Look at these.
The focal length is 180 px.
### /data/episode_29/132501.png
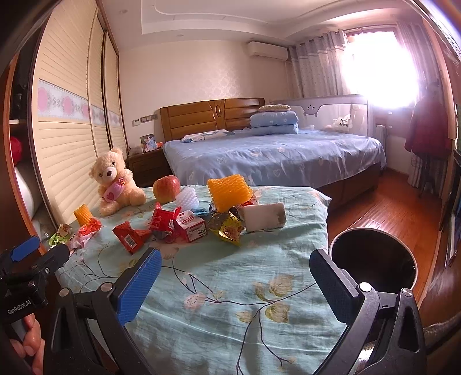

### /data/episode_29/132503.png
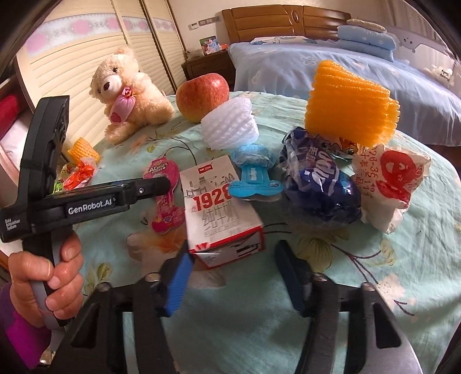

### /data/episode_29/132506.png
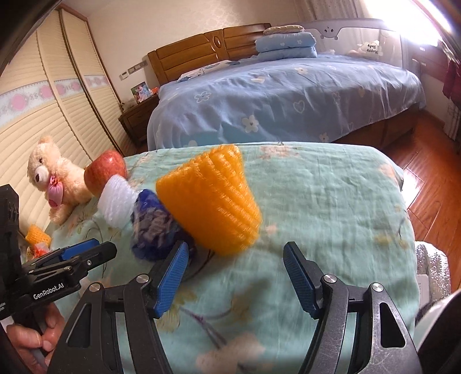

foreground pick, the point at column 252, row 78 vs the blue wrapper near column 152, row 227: the blue wrapper near column 152, row 227
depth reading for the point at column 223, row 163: 11.3 cm
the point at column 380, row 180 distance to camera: 13.9 cm
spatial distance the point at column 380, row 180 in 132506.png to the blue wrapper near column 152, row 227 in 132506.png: 22.3 cm
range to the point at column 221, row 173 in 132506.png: 11.2 cm
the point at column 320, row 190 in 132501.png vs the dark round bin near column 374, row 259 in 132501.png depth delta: 65.2 cm
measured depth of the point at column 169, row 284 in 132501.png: 23.9 cm
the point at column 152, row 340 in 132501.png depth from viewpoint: 14.8 cm
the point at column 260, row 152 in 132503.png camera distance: 16.6 cm
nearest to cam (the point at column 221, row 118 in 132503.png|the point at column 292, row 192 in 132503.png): the point at column 292, row 192 in 132503.png
